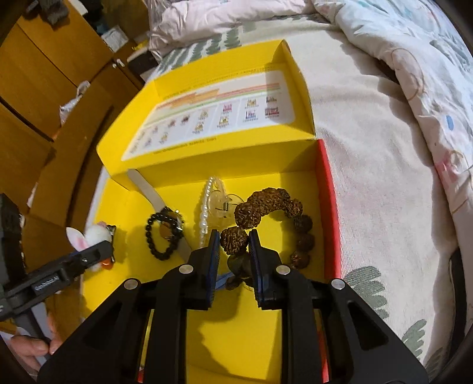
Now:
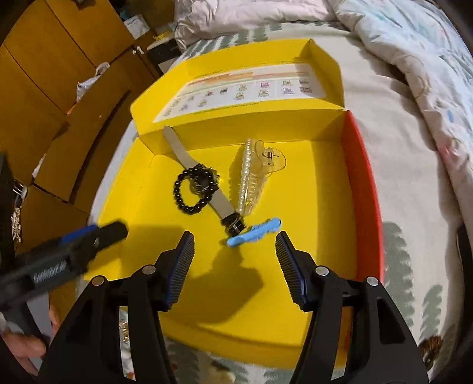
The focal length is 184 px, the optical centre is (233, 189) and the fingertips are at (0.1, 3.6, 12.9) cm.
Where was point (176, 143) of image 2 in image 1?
[143, 184]
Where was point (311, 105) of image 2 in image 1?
[273, 137]
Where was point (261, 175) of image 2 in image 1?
[220, 228]
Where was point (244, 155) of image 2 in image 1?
[204, 203]
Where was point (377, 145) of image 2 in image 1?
[361, 169]
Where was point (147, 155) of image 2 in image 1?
[123, 192]
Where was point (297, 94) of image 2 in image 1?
[260, 119]
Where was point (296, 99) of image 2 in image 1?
[257, 128]
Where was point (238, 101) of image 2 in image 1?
[196, 135]
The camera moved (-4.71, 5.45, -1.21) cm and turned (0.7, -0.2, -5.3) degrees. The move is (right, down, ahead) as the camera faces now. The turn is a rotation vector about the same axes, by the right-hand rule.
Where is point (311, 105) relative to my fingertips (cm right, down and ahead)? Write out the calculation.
Match in image 1: (273, 137)
Lens distortion: too large to triangulate
Estimated depth ≈ 19.1 cm
Right of the camera ≈ 9.4 cm
Down from the camera ≈ -10.2 cm
Offset = (right, down, depth) − fingertips = (9.4, -10.2, 19.1) − (0.1, 3.6, 12.9) = (9.3, -13.8, 6.2) cm
Would closing now pinch that exact spot? no
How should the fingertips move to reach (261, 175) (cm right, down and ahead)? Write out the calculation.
Match in image 1: (220, 228)
Lens distortion: small
Corrected for the turn = (220, 228) rotated by (-0.7, 0.2, 5.3) degrees = (217, 229)
Shift in y = 229 − 175 = 54 px
Pixels from centre = 229 − 189 = 40 px
Depth = (focal length × move down − pixels from centre × move ahead) ÷ shift = (184 × 5.45 − 40 × (-1.21)) ÷ 54 = (1002.8 − (-48.4)) ÷ 54 = 1051.2 ÷ 54 = 19.5 cm
Right of the camera = (x − centre x) × depth ÷ focal length = (261 − 233) × 19.5 ÷ 184 = 3.0 cm
Down from the camera = (y − centre y) × depth ÷ focal length = (175 − 189) × 19.5 ÷ 184 = -1.5 cm
Offset = (right, down, depth) − fingertips = (3.0, -1.5, 19.5) − (0.1, 3.6, 12.9) = (2.9, -5.1, 6.6) cm
Would closing now pinch that exact spot? no
